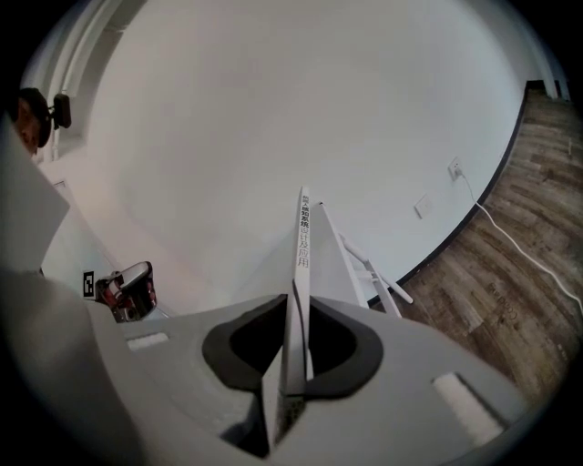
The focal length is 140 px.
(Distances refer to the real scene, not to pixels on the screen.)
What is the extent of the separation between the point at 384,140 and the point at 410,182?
0.174 m

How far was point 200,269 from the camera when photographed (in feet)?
2.038

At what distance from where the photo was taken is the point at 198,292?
2.148 feet

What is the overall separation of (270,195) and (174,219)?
0.484 metres

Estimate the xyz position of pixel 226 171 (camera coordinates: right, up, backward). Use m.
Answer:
(-0.230, 0.205, -0.422)

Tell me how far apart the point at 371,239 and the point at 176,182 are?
0.800 metres

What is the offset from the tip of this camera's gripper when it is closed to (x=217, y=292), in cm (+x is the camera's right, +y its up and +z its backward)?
(-42.5, -29.3, -57.7)

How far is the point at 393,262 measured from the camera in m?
0.510

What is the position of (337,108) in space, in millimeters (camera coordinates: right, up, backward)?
(127, 358, -313)

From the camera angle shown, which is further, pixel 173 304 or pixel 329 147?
pixel 173 304

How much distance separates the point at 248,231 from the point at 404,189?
0.600m

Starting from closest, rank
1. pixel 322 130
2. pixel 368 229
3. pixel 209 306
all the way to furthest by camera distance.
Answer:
pixel 322 130 → pixel 368 229 → pixel 209 306

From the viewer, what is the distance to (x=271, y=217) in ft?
1.608

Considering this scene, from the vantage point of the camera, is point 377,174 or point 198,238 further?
point 198,238

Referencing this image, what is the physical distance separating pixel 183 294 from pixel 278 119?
0.905 meters

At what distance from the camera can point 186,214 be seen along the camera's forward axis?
50.8 cm

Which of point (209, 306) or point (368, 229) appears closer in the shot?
point (368, 229)

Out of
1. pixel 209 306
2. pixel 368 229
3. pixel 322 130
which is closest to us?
pixel 322 130

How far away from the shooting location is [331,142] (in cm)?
36.2

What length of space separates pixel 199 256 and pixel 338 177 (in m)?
0.691

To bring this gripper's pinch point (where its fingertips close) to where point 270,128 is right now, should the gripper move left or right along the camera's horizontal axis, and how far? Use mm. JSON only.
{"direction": "left", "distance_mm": 64}

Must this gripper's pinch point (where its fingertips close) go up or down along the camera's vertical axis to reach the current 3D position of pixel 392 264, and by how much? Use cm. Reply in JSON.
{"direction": "down", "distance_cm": 9.0}

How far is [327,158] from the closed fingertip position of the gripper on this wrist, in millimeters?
406

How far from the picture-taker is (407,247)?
0.479 m

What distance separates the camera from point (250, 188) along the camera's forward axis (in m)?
0.449

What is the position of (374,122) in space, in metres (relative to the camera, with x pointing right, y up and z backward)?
(0.247, 0.333, -0.318)

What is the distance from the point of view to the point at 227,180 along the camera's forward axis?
43.7cm
